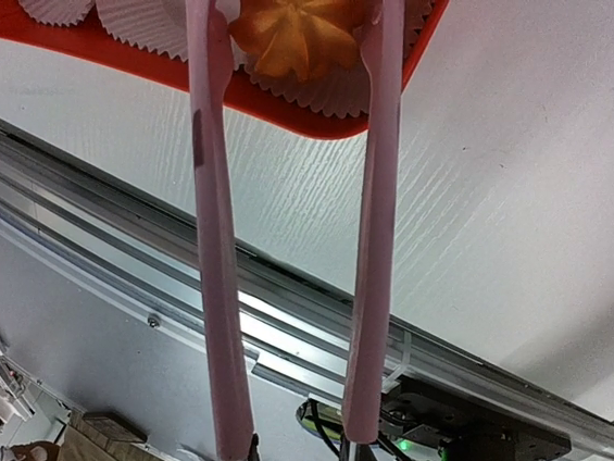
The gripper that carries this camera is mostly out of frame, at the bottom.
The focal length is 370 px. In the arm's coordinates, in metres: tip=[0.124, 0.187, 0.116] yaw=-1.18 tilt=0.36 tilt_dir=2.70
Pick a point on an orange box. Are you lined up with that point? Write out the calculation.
Orange box: at (127, 60)
Spot straight below the gripper: (360, 211)
Error right in the picture ≈ -0.082 m
Error up in the picture ≈ 0.085 m
Picture right, in the arm's axes = (cos(yaw), sin(yaw)) = (cos(-1.18), sin(-1.18)) = (0.381, -0.925)
Picture up, in the arm's axes = (-sin(yaw), cos(yaw)) = (0.925, 0.381)
Move = error right × picture right + error up × picture up = -0.082 × (0.381, -0.925) + 0.085 × (0.925, 0.381) = (0.047, 0.108) m
Target = tip + move = (0.124, 0.187) + (0.047, 0.108) = (0.171, 0.295) m
Length of the move = √(0.047² + 0.108²) = 0.118 m
Lined up (within 0.02 m)? 0.118 ≥ 0.02, so no
